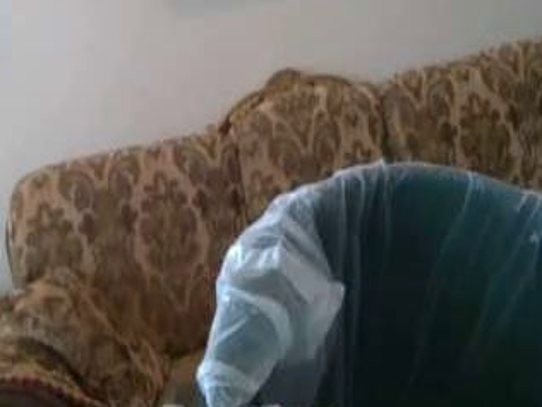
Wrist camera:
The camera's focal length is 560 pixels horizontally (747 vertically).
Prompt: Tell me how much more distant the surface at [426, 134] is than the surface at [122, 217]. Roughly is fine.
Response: 0.3 m

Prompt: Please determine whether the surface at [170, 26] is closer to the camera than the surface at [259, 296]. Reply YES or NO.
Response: NO

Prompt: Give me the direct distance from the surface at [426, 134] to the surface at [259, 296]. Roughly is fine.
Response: 1.9 m

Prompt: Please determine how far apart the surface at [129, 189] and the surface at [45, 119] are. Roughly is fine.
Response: 0.4 m

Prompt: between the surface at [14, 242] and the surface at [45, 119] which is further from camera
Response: The surface at [45, 119]

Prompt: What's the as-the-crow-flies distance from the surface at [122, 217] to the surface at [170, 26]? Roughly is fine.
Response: 0.6 m

